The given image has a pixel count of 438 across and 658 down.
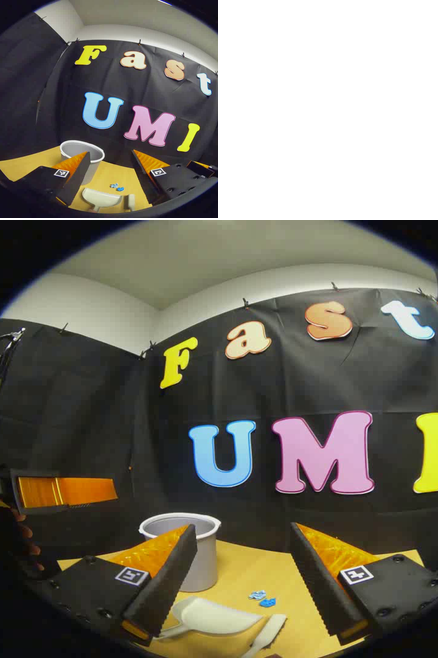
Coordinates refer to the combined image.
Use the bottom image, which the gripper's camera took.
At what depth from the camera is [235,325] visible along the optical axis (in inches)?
28.76

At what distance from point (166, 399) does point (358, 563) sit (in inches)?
39.07

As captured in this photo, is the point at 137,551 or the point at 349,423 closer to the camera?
the point at 137,551

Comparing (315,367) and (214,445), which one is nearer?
(315,367)

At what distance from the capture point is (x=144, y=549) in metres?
0.096

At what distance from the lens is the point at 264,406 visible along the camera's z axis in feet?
2.127

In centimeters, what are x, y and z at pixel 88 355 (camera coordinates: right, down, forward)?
(-73.3, -52.0, 79.7)

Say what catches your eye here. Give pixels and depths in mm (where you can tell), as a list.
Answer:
- white dustpan (218, 617)
- white garbage bin (204, 561): 414 mm
- yellow desktop (242, 573): 499 mm
- small white broom (268, 634)

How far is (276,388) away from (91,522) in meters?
1.084

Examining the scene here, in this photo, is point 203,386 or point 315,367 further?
point 203,386

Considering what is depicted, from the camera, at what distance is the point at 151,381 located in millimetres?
1029

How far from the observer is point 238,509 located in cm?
70.6

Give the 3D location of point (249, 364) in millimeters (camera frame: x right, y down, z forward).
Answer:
(111, -324, 686)

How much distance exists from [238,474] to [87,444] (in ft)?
2.452

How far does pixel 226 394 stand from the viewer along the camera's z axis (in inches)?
29.17

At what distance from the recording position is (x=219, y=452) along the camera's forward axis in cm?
75.3

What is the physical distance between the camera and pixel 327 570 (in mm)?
63

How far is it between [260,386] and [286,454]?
0.941 ft
